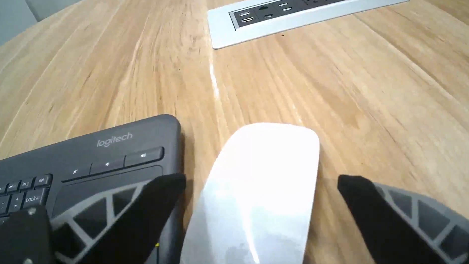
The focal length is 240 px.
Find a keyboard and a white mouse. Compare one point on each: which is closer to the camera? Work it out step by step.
Keyboard: pixel (56, 175), depth ~ 14.8 cm
White mouse: pixel (244, 243), depth ~ 10.6 cm
Depths: 10.6 < 14.8
Closer to the camera: white mouse
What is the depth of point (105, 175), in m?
0.144
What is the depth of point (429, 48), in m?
0.206
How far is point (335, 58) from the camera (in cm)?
21.8
